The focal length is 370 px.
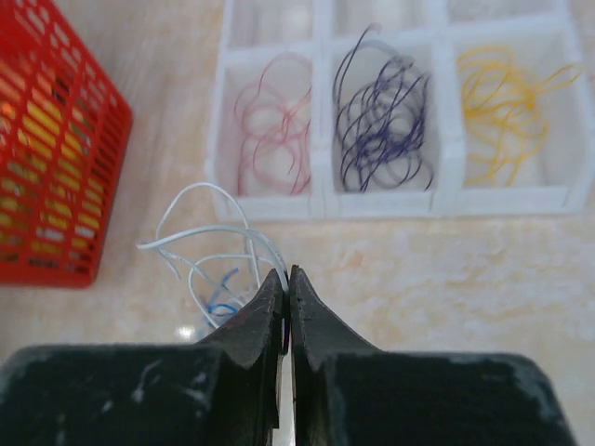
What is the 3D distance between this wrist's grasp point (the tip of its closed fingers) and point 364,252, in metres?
0.26

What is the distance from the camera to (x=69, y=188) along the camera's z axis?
15.19 inches

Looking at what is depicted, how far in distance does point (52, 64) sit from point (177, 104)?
0.17 meters

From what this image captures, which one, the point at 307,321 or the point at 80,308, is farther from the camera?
the point at 80,308

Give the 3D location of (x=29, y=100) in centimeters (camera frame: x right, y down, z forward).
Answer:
(-24.7, -11.6, 33.2)

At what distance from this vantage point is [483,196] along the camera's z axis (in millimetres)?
345

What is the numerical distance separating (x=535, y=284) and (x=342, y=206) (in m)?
0.20

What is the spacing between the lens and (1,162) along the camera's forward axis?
0.30 meters

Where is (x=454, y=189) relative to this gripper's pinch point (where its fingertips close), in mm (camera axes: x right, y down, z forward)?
(151, -55, 193)

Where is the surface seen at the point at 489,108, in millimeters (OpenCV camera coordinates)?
(218, -134, 410)

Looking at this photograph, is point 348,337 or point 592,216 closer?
point 348,337

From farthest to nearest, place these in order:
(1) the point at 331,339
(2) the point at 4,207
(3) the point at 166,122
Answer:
(3) the point at 166,122 > (2) the point at 4,207 > (1) the point at 331,339

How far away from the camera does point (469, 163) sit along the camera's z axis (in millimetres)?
399

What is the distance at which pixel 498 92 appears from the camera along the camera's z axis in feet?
1.33

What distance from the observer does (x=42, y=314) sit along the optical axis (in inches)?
17.44

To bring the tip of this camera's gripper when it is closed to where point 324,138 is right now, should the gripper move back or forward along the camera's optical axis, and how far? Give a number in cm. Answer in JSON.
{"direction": "forward", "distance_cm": 20.7}

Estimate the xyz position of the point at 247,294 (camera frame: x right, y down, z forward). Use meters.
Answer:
(-0.055, 0.075, 0.402)

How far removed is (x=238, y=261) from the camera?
41.7 cm

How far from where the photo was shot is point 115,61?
1.823 ft

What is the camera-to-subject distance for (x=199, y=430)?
2.9 cm

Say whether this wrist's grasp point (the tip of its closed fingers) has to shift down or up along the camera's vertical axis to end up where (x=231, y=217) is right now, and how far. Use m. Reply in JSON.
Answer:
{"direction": "up", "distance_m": 0.029}

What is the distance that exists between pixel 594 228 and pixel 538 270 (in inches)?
2.82

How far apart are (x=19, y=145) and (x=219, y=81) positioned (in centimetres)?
20.4

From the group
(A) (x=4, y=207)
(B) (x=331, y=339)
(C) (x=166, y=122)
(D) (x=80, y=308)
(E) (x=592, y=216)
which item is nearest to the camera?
(B) (x=331, y=339)

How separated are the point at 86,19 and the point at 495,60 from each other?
2.049 ft

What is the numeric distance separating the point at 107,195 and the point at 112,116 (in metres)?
0.10

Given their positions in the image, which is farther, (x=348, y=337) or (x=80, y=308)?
(x=80, y=308)
